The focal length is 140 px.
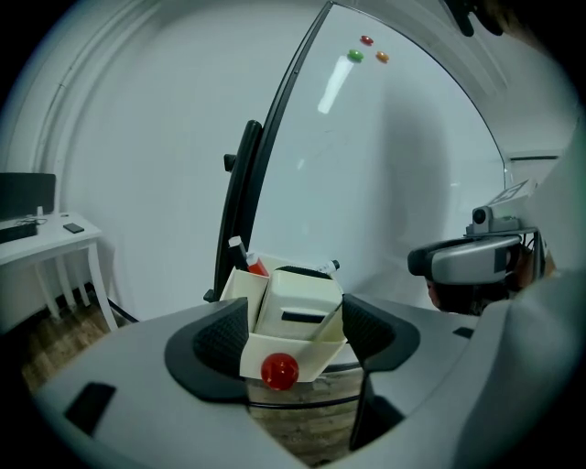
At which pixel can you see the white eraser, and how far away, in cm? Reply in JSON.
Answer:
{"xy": [297, 307], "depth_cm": 8.4}

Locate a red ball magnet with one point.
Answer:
(280,369)

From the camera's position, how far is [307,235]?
19.0 cm

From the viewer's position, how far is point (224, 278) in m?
0.177

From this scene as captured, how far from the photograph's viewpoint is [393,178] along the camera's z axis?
0.185 metres

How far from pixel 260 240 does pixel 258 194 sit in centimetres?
6.1

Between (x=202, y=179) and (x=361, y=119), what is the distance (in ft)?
0.815

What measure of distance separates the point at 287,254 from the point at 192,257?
0.478 feet

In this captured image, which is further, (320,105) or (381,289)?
(381,289)

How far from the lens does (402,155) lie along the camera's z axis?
0.179m

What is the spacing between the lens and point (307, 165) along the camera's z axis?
172 millimetres

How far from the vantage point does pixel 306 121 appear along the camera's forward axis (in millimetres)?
161

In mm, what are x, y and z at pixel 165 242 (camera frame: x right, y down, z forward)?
(-205, 16, 172)

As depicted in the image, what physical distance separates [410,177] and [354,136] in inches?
4.77

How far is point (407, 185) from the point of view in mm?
189

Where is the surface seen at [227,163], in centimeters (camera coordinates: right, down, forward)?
(-8.7, -9.0, 15.9)

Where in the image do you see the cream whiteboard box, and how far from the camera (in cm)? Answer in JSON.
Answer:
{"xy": [316, 357], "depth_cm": 10.2}

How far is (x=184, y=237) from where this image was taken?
174mm

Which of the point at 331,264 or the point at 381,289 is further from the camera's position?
the point at 381,289
